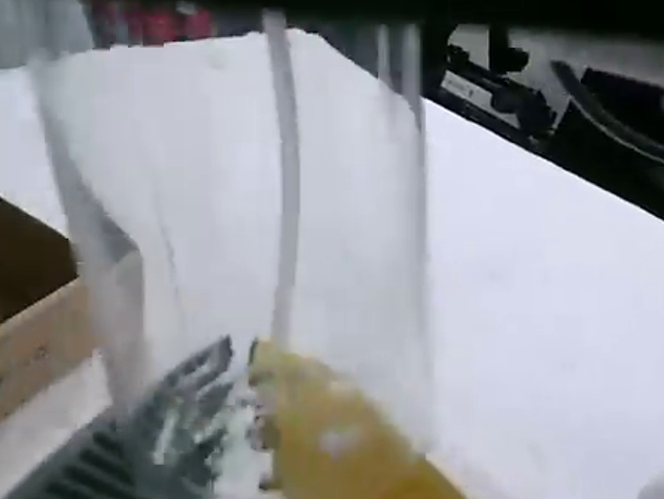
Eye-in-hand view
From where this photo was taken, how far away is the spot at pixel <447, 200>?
About 54.6cm.
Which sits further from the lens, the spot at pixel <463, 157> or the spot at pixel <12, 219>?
The spot at pixel <463, 157>.
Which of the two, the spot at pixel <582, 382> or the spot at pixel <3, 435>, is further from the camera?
The spot at pixel <582, 382>.
